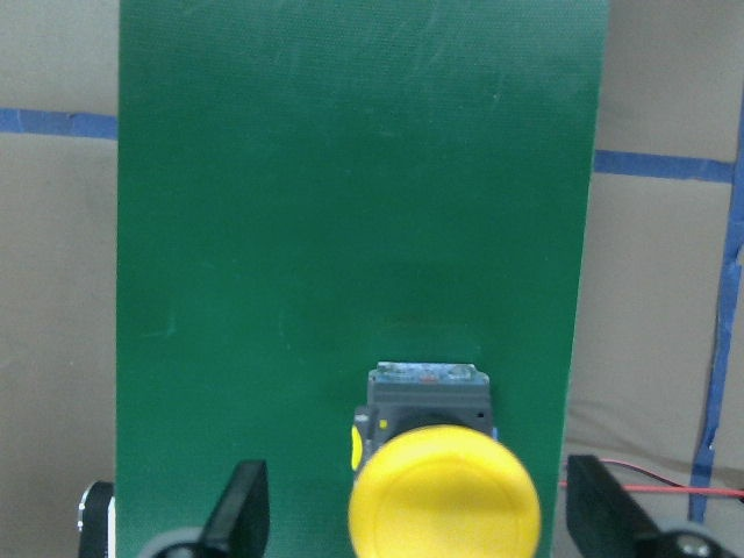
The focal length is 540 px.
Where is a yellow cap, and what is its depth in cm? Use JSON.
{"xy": [443, 493], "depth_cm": 13.0}
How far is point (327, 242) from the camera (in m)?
0.170
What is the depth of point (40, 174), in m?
0.238
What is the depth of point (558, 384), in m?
0.176
